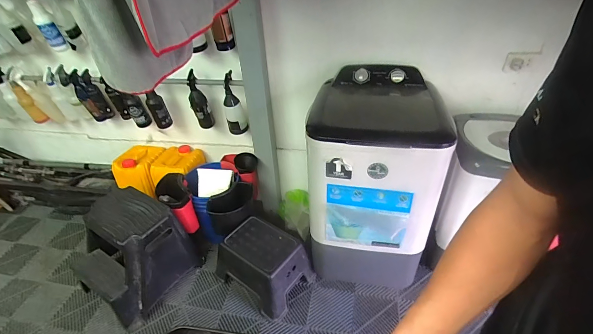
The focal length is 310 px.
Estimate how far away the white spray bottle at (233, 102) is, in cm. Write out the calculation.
Endpoints: (225, 73), (241, 134)
Real span: about 30.6 cm
Apparent span = sqrt((241 - 225)^2 + (134 - 73)^2) = 63 px
Distance = focal length * real span / apparent span = 310 * 30.6 / 63 = 150.6 cm
